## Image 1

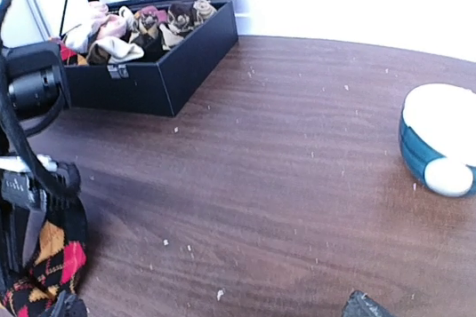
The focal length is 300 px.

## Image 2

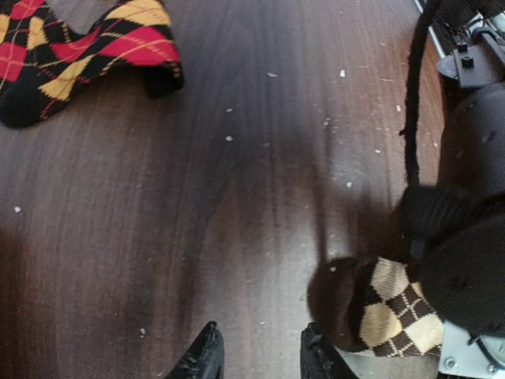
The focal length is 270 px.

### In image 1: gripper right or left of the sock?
Right.

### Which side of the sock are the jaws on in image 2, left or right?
Left.

